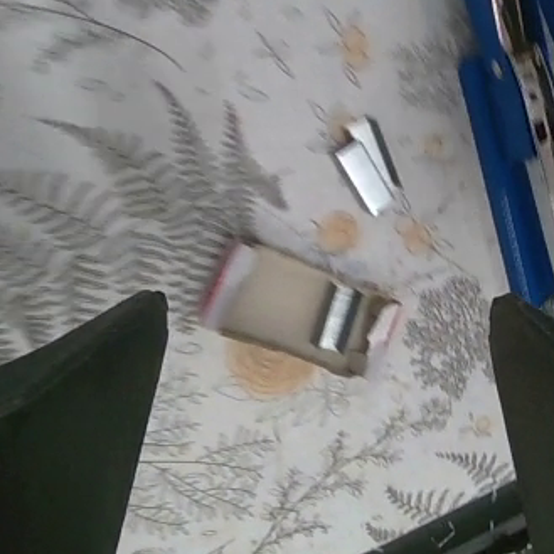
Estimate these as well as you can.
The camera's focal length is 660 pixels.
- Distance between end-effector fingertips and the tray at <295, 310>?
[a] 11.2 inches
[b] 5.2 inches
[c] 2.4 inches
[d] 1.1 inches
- [b] 5.2 inches
